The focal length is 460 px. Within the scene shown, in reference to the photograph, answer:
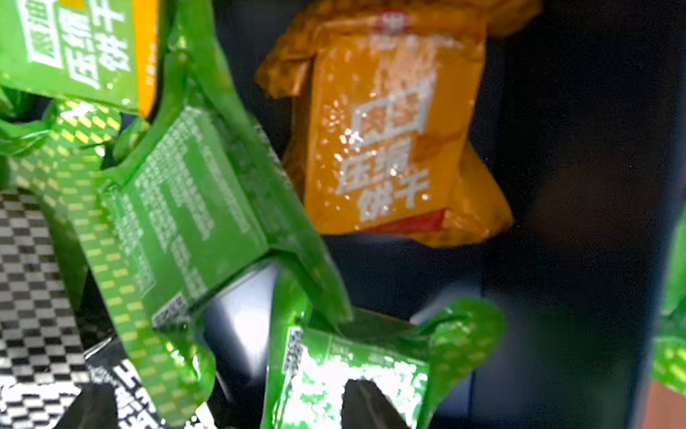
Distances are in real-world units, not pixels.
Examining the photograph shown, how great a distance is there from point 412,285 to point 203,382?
0.06 meters

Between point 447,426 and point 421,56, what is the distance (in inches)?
4.19

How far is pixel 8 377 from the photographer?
9.7cm

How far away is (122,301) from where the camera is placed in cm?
10.1

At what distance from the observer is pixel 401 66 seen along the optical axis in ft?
0.31

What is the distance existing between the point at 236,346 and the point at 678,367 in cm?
11.0

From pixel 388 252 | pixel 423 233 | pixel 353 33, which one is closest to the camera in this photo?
pixel 353 33

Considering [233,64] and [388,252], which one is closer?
[233,64]

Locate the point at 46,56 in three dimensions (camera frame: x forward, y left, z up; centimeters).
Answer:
(8.8, 6.6, 3.3)

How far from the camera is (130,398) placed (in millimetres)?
111

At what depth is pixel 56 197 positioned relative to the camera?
0.10 m

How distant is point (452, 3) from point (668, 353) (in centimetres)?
9.7

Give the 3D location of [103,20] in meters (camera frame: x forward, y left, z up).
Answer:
(0.086, 0.051, 0.039)

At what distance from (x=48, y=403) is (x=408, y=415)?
0.283ft

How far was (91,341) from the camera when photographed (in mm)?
108

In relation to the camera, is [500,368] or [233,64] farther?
[500,368]

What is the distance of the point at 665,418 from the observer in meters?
0.16

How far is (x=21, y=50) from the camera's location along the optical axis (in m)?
0.09

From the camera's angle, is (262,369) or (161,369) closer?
(161,369)

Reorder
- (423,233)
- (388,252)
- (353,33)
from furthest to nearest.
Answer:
(388,252) > (423,233) > (353,33)

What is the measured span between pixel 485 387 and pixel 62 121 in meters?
0.13

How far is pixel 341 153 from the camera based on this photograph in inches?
3.89

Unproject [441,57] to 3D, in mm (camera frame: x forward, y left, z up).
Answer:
(96, -19, 30)
